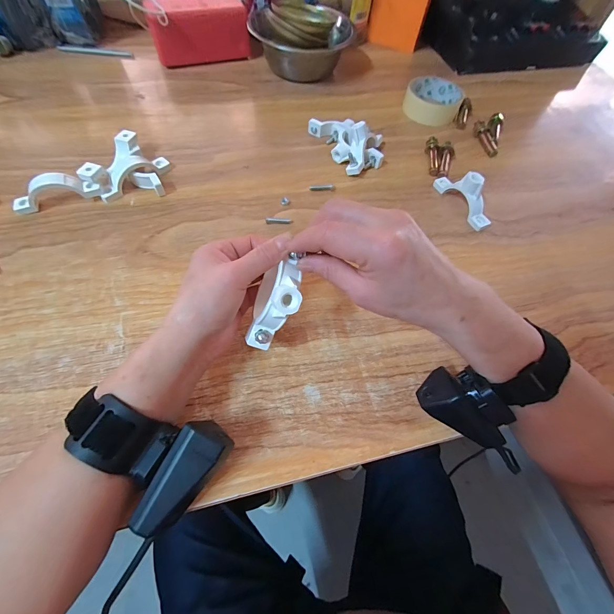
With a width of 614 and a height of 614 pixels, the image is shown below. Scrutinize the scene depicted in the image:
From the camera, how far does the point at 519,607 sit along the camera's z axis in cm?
77.4

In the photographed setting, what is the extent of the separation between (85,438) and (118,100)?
71.9 cm

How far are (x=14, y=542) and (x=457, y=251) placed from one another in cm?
42.5

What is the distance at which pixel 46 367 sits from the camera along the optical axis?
0.26 m

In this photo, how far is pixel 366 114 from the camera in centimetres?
48.5

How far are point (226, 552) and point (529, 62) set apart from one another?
3.218 ft

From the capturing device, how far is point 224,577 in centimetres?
40.6

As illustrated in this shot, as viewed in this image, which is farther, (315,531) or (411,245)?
(315,531)

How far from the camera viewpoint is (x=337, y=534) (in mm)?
831

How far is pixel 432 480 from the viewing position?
1.566 feet

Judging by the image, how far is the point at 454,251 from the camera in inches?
14.17

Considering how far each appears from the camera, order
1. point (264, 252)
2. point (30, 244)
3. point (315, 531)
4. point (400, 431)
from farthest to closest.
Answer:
1. point (315, 531)
2. point (30, 244)
3. point (400, 431)
4. point (264, 252)

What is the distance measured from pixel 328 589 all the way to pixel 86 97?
1.22 metres

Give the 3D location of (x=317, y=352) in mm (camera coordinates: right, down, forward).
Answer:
(10, 42, 286)

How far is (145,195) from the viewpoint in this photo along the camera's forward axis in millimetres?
367

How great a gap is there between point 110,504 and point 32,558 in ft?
0.12

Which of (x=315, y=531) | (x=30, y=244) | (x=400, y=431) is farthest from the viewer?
(x=315, y=531)

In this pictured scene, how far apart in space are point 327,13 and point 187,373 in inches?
23.74

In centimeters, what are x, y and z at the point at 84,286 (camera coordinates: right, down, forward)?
(-21.7, -2.0, 30.4)

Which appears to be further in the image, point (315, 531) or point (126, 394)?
point (315, 531)

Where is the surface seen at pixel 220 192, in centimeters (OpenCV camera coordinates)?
(-10.5, -13.8, 37.7)

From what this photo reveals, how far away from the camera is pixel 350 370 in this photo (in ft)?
0.92

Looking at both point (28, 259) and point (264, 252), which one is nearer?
point (264, 252)
